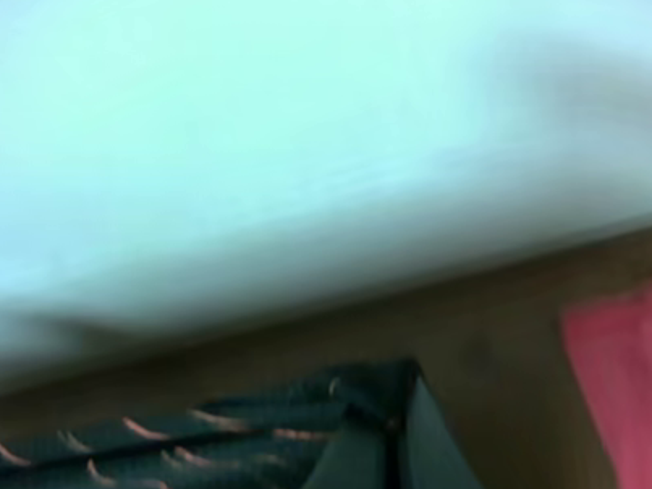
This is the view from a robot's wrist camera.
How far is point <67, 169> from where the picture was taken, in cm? 37.8 cm
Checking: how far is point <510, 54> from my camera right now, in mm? 295 mm
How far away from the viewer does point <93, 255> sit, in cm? 45.2 cm
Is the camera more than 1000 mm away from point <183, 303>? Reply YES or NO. NO
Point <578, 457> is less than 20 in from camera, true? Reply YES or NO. YES
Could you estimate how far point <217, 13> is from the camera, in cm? 28.6 cm
